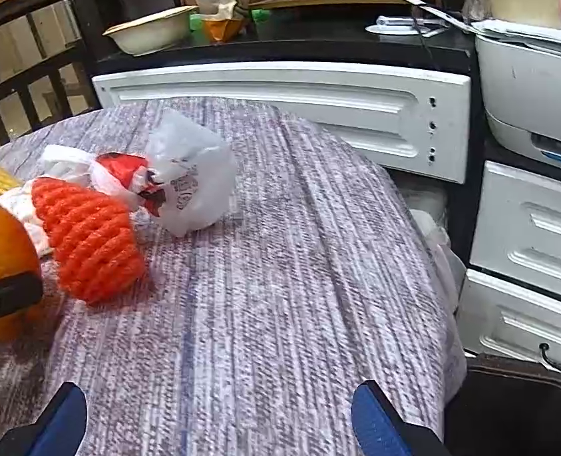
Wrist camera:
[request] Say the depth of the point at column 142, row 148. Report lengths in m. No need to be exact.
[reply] 0.39 m or so.
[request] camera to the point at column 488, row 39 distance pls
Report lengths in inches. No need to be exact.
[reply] Its depth is about 15 in.
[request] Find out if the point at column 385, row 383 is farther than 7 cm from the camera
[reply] yep
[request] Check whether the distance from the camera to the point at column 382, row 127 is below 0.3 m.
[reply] nope
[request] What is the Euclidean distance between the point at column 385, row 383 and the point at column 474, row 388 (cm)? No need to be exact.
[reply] Estimated: 24 cm.
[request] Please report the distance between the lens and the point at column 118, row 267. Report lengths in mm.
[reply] Roughly 191 mm from the viewpoint.
